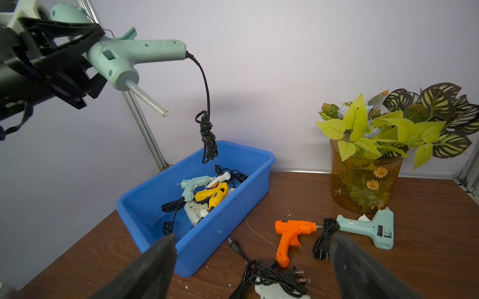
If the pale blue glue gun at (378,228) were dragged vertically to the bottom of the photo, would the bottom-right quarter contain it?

Yes.

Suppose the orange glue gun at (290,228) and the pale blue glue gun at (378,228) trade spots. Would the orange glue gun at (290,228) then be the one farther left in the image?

No.

